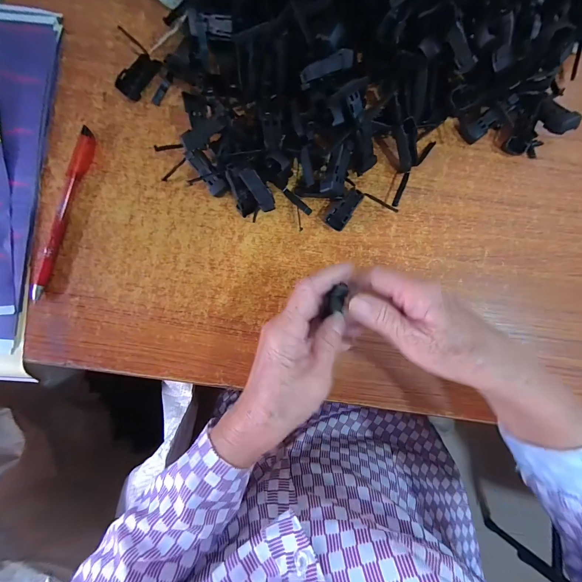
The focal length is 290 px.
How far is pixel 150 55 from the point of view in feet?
0.955

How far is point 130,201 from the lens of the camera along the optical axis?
291mm

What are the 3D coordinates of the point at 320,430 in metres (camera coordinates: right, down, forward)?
(0.035, 0.166, 0.344)

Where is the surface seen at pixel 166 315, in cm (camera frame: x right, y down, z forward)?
(-12.5, 2.4, 29.0)

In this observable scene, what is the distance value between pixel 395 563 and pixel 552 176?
14.93 inches

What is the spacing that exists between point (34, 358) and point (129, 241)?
0.146 meters

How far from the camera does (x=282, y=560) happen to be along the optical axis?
203 mm

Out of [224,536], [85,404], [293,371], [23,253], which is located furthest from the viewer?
[85,404]

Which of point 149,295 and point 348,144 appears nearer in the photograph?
point 348,144

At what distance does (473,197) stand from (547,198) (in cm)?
7.9

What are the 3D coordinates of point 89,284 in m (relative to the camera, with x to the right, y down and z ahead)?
(-0.201, -0.006, 0.287)

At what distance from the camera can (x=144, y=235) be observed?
0.956ft

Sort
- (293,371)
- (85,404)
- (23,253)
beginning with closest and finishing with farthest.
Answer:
(293,371) → (23,253) → (85,404)

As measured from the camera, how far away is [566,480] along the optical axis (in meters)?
0.198

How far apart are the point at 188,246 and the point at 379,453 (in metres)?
0.311

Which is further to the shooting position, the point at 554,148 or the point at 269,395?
the point at 554,148

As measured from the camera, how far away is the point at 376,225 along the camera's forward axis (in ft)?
0.983

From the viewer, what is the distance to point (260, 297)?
293mm

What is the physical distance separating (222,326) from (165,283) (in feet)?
0.237

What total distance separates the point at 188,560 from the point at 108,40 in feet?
1.578

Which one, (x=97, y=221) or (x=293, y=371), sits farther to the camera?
(x=97, y=221)

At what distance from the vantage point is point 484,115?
288 mm

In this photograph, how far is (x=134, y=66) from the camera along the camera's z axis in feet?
0.942
